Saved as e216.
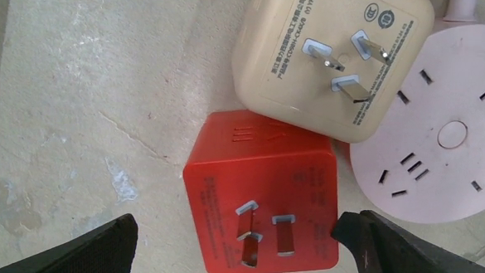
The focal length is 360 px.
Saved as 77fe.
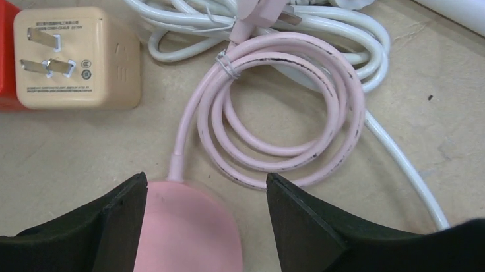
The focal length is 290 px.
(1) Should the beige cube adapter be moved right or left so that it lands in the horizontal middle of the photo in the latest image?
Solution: right
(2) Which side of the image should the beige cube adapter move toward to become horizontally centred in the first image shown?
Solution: left
